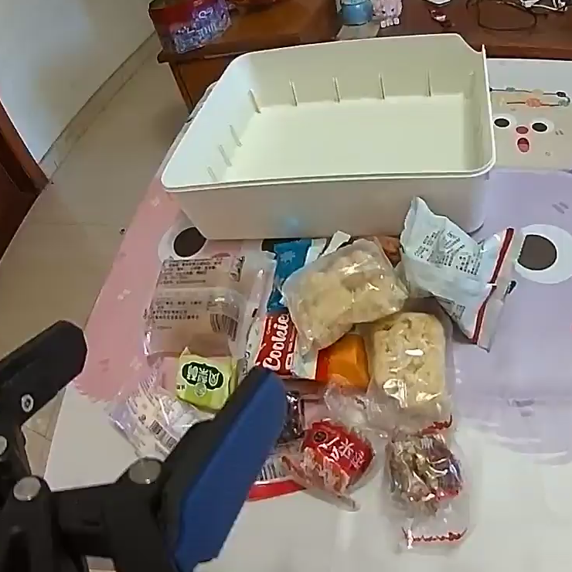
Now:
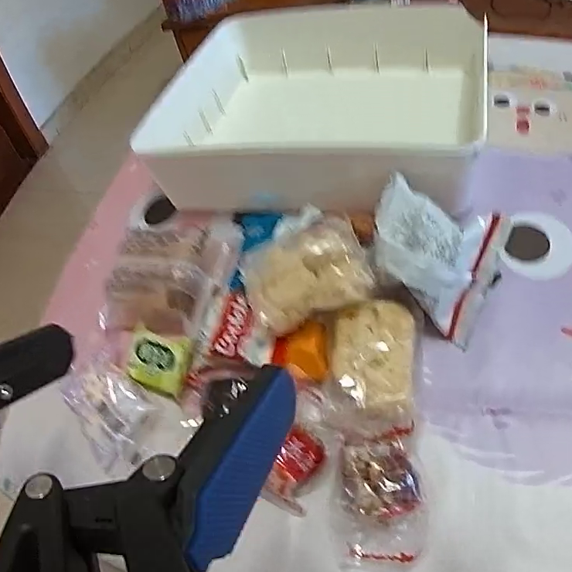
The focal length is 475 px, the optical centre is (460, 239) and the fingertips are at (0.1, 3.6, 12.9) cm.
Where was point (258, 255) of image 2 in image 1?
[296, 278]
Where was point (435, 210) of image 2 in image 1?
[455, 228]
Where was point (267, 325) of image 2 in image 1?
[313, 340]
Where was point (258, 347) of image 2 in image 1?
[303, 361]
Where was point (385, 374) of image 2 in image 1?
[423, 376]
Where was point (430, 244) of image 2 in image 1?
[453, 259]
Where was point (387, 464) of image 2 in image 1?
[431, 455]
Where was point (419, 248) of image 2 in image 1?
[444, 263]
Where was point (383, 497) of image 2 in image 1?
[430, 484]
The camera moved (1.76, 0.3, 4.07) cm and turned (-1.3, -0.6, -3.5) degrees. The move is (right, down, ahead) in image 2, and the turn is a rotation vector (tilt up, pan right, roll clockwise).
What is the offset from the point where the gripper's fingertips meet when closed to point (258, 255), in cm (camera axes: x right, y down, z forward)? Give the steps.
In image 1: (296, 278)
Lens distortion: too large to triangulate
Depth by eye ≈ 30.5 cm
Right of the camera ≈ -13.9 cm
Down from the camera ≈ 1.1 cm
Offset = (right, down, depth) − fingertips = (-13.9, 1.1, 30.5) − (0.1, 3.6, 12.9) = (-14.0, -2.5, 17.6) cm
Would closing now pinch that exact spot? no
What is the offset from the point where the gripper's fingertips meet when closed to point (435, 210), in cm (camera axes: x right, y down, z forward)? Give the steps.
In image 1: (455, 228)
Lens distortion: small
Without the rotation = (455, 228) rotated by (1.3, 0.6, 3.5) degrees = (461, 217)
Parallax in x = 461 − 435 = 26 px
Pixels from centre = 461 − 460 = 1 px
Depth = (focal length × move right − pixels from centre × move ahead) / parallax = (475 × 1.76 − 1 × 4.07) / 26 = (836 − 4.07) / 26 = 831.93 / 26 = 32.0 cm
Right of the camera = (x − centre x) × depth / focal length = (435 − 460) × 32.0 / 475 = -1.7 cm
Down from the camera = (y − centre y) × depth / focal length = (210 − 239) × 32.0 / 475 = -2.0 cm
Offset = (right, down, depth) − fingertips = (-1.7, -2.0, 32.0) − (0.1, 3.6, 12.9) = (-1.8, -5.6, 19.1) cm
Would closing now pinch that exact spot? no
